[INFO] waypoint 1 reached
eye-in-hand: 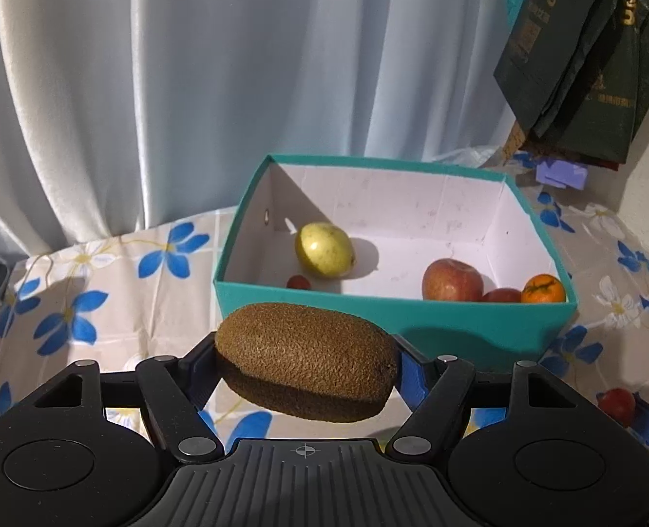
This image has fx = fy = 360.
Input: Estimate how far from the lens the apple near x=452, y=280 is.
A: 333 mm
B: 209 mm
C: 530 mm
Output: A
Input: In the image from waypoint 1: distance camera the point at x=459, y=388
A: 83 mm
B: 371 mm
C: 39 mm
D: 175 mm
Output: A
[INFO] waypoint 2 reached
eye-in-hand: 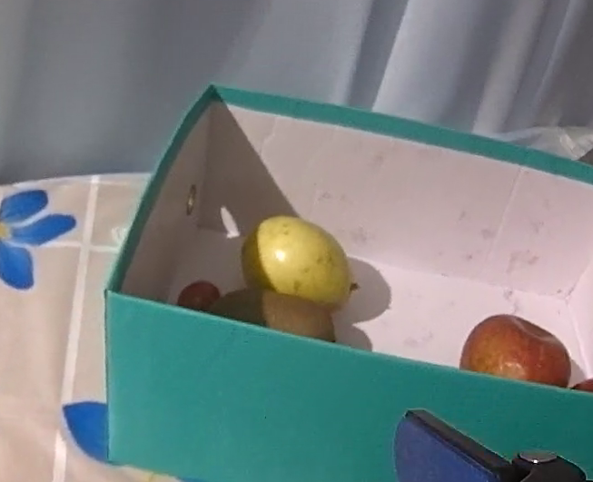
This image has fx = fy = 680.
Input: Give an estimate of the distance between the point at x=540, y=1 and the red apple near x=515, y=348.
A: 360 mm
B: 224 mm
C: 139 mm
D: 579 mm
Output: A
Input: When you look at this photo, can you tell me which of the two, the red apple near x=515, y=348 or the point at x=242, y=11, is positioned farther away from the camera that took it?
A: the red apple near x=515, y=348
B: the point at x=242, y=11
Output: B
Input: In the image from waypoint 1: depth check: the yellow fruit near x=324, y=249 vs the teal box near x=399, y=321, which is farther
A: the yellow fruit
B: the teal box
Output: A
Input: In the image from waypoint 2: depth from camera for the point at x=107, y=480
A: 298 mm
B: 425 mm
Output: A
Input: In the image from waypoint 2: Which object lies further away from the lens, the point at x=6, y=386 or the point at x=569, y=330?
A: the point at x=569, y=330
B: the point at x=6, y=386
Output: A
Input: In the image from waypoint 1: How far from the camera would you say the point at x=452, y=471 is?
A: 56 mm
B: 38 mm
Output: A
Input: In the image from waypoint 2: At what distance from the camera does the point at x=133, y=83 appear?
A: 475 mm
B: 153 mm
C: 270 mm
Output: A
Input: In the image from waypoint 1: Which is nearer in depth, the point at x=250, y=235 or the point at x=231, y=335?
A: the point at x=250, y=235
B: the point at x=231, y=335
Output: B
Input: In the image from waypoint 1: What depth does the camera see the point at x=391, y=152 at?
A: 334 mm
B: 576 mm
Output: B
